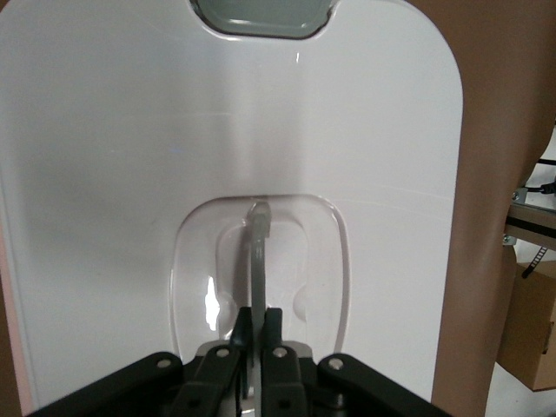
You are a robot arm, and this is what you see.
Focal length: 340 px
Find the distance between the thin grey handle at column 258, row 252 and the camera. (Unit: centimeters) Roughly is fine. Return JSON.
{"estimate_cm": 16}
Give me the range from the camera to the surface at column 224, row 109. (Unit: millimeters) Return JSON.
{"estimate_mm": 169}
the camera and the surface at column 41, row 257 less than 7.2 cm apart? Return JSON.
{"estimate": false}
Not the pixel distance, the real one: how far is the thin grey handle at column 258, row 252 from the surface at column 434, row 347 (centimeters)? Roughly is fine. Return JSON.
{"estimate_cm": 16}
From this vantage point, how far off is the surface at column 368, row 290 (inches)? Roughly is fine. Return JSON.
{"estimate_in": 8}
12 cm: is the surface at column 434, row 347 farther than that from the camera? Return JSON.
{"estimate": true}
